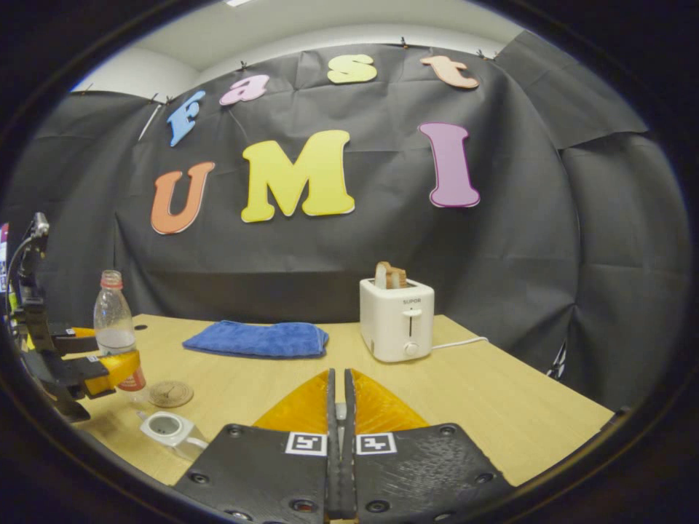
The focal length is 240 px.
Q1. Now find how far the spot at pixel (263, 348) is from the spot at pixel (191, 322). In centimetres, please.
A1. 45.5 centimetres.

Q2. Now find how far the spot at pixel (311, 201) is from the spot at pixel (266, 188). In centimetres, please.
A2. 17.3 centimetres.

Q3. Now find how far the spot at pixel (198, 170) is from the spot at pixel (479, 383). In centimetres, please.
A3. 115.5 centimetres.

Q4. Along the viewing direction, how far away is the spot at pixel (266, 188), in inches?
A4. 28.5 inches.

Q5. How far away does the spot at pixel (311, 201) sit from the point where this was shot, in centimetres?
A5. 69.3 centimetres.

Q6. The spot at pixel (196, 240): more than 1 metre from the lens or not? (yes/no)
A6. No.

